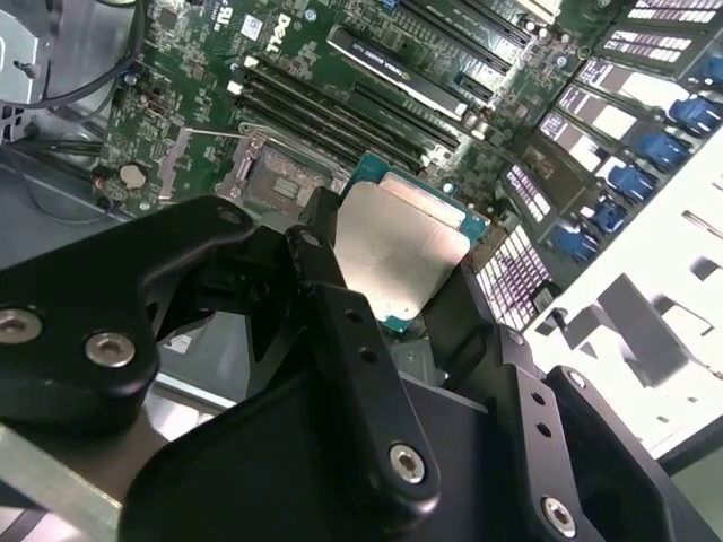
Prompt: Find the depth of the spot at pixel (133, 421). (Unit: cm)
Response: 6.2 centimeters

Prompt: Not the pixel distance, the real one: how far is the spot at pixel (87, 243) from the spot at pixel (116, 414)? (Unit: cm)
Response: 3.3 centimeters

Prompt: i need the depth for the spot at pixel (427, 128)
(Unit: cm)
Response: 33.4 centimeters

Prompt: What depth would a depth sensor at the camera report for the spot at pixel (430, 278)? (Unit: cm)
Response: 14.6 centimeters

Prompt: camera to the spot at pixel (384, 128) distance pls
(Unit: cm)
Response: 33.6 centimeters

Prompt: What's the distance from my viewpoint to the spot at pixel (116, 414)? (Unit: cm)
Response: 5.8 centimeters

